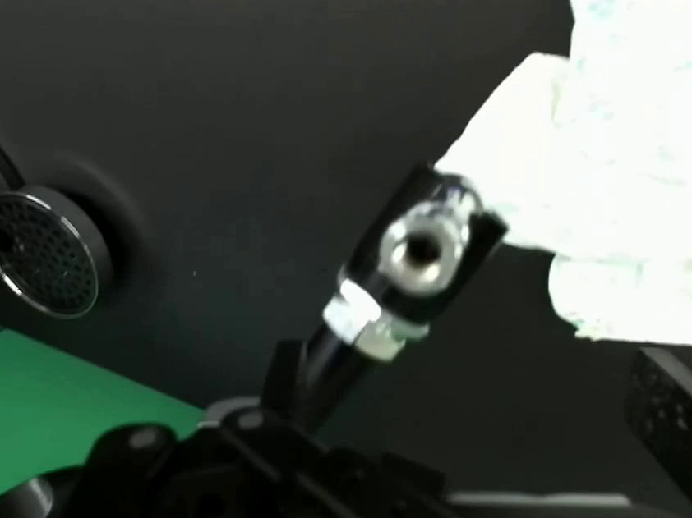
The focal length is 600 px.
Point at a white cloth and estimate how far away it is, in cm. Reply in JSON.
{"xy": [666, 154], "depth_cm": 22.8}
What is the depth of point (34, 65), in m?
0.355
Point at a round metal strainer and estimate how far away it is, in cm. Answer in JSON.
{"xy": [45, 245], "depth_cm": 38.6}
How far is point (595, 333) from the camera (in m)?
0.314
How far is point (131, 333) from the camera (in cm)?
45.1
